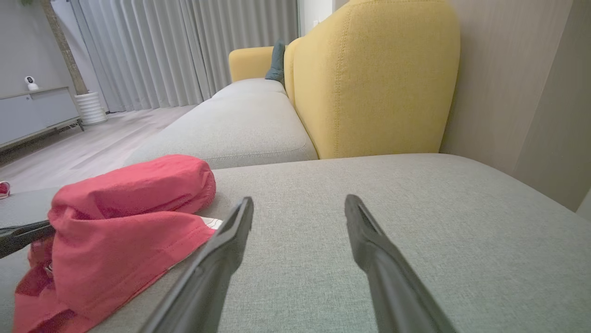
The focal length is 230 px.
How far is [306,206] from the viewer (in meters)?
0.293

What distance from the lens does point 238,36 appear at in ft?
10.525

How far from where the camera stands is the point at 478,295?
0.182m

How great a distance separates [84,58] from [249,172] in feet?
13.660

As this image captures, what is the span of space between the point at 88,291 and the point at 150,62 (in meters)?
4.066

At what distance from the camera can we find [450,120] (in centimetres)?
57.3

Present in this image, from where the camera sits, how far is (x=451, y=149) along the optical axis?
58.1 cm

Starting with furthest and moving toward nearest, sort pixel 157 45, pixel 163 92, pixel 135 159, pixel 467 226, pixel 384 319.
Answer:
pixel 163 92 > pixel 157 45 > pixel 135 159 > pixel 467 226 > pixel 384 319

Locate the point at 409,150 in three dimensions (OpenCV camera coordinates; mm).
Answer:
(292, -89, 581)

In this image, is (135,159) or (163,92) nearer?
(135,159)

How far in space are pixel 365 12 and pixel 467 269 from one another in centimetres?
49.5

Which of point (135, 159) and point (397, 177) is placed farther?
point (135, 159)

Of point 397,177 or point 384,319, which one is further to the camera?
point 397,177

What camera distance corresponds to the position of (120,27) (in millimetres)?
2986

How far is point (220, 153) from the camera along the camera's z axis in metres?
0.613

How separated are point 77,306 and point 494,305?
0.325m

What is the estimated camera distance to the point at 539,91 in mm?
368

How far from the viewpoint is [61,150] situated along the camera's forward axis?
193.4 cm

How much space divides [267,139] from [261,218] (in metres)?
0.414

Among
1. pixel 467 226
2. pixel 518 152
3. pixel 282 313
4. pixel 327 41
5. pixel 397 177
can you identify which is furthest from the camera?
pixel 327 41

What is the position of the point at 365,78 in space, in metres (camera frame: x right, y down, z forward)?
(0.152, -0.232, 0.491)

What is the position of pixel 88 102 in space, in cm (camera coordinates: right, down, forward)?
(-252.2, -100.7, 267.4)

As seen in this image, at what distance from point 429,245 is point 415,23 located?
46.0 centimetres
